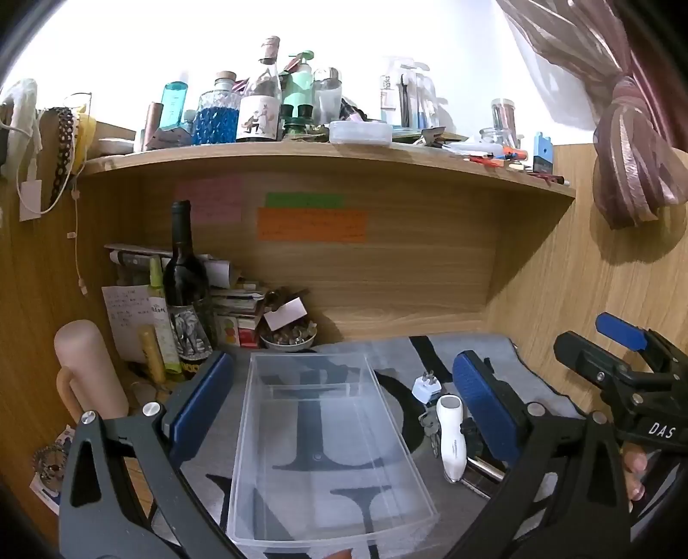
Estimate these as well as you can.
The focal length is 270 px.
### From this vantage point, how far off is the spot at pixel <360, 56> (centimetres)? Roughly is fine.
40 cm

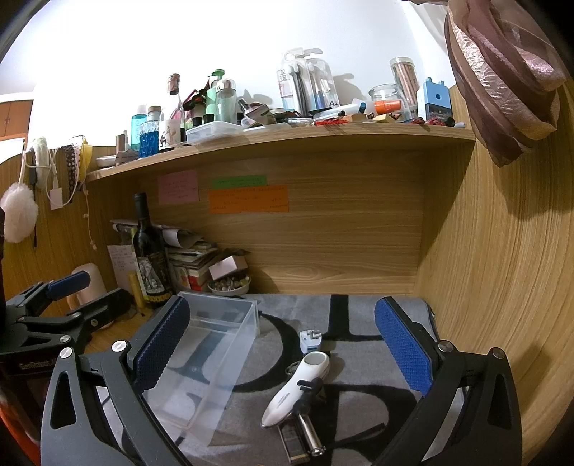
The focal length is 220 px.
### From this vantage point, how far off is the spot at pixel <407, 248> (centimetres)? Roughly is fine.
46 cm

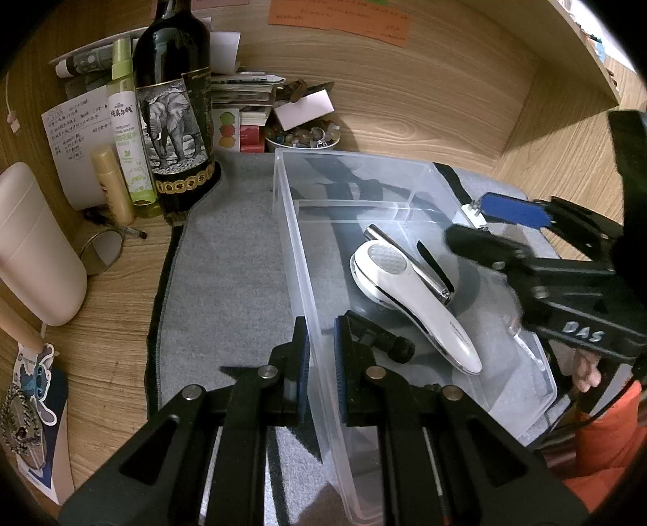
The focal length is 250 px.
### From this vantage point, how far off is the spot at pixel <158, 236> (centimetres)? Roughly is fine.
23 cm

